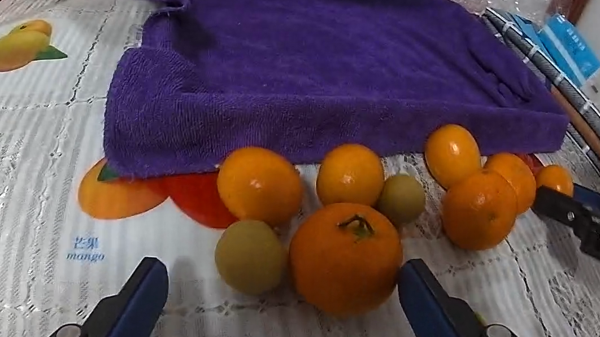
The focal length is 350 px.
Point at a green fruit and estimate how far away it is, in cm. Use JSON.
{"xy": [253, 256], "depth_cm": 11.8}
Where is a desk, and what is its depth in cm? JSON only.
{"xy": [6, 174], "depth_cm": 13.4}
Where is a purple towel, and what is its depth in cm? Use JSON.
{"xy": [316, 61], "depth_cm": 23.7}
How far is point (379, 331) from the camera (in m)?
0.13
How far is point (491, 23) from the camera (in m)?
0.33
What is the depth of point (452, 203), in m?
0.16
